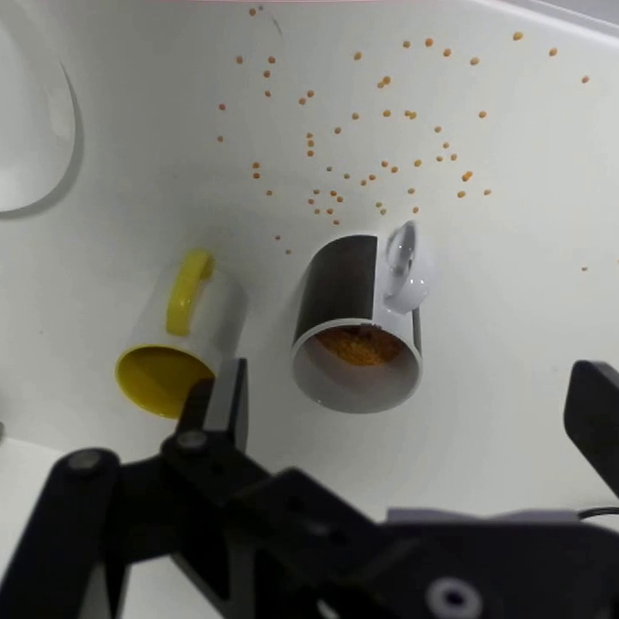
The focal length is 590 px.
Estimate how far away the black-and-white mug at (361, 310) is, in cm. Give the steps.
True size ~ 13.0 cm
Edge pixels: (350, 411), (371, 235)
Size in pixels = sqrt((371 - 350)**2 + (411 - 235)**2) = 177 px
Distance = focal length * true size / size in pixels = 590 * 13.0 / 177 = 43.3 cm
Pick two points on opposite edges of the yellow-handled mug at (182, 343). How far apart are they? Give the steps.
True size ~ 12.5 cm
Edge pixels: (148, 411), (219, 272)
Size in pixels = sqrt((219 - 148)**2 + (411 - 272)**2) = 156 px
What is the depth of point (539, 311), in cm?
46.7
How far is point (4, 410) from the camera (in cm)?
65.6
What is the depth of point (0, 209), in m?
0.451
